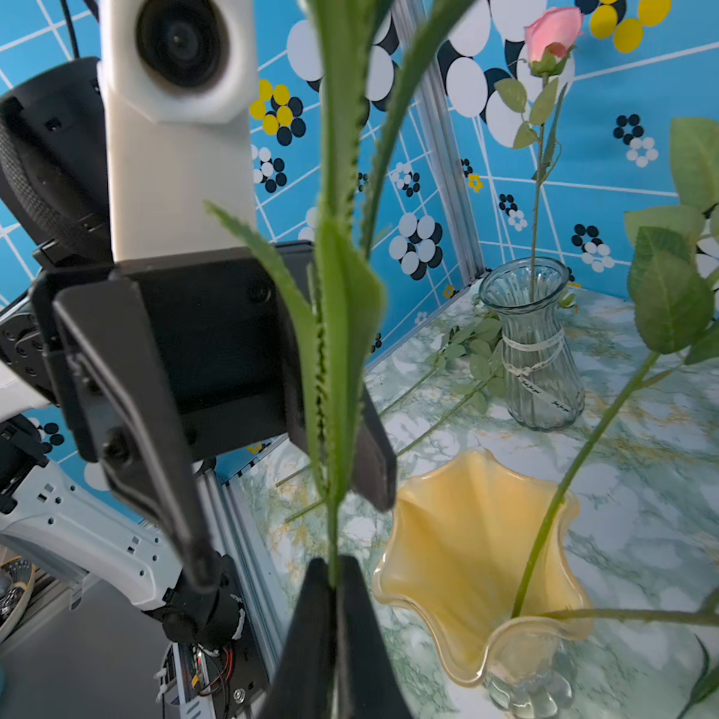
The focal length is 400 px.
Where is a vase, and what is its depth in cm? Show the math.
Pixel: (543, 378)
Edges: (521, 259), (543, 430)
Apparent size = √((543 − 521)² + (430 − 259)²) = 172 px
Actual size ≈ 21.4 cm
Depth = focal length × actual size ÷ apparent size = 400 × 21.4 ÷ 172 = 49.8 cm
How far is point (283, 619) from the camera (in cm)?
52.8
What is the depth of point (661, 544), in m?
0.42
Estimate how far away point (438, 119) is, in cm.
75.9
